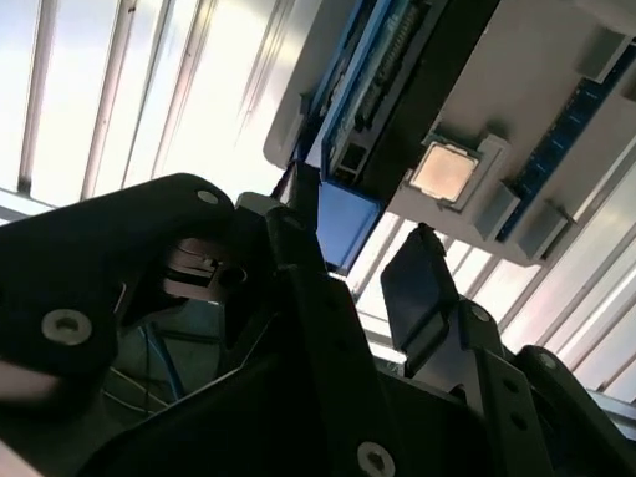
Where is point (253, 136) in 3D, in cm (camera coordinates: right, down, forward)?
(-4.0, -6.4, 31.0)

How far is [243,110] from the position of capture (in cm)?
30.3

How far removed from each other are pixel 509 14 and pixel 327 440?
273mm

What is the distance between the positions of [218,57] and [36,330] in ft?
0.828

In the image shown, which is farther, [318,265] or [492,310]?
[492,310]

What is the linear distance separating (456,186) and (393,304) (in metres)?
0.176

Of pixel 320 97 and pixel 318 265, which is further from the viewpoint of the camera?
pixel 320 97

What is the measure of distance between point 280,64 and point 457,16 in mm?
171

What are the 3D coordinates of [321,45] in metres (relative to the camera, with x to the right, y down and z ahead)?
(0.002, -0.109, 0.279)

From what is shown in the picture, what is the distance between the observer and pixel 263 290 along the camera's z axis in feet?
0.346

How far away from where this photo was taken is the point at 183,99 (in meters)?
0.300

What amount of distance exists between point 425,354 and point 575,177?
0.808 feet

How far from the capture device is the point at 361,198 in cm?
15.6

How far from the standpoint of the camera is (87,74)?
29.2cm

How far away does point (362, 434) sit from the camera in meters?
0.068

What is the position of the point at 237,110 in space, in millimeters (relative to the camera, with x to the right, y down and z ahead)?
(-49, -78, 303)

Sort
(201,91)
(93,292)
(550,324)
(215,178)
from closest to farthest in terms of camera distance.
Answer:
(93,292)
(201,91)
(215,178)
(550,324)

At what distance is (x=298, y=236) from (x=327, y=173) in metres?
0.050

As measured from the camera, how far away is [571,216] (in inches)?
12.97

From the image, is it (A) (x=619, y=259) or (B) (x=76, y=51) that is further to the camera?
(A) (x=619, y=259)

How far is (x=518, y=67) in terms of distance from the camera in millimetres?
282

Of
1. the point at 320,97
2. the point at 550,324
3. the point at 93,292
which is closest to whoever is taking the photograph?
the point at 93,292

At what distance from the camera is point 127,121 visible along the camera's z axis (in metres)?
0.307
